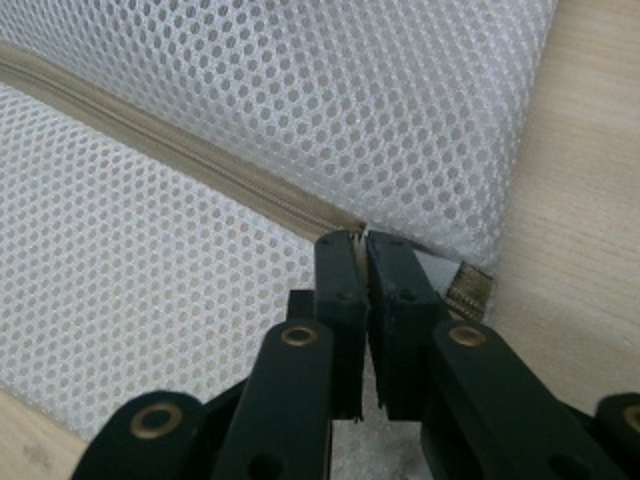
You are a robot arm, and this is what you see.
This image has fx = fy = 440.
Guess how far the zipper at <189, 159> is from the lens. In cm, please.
13.2
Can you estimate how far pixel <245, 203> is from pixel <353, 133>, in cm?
3.6
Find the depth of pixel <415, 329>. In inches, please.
2.9
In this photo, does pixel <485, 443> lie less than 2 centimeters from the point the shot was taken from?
nope
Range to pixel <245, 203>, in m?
0.120
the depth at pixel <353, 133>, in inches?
4.1
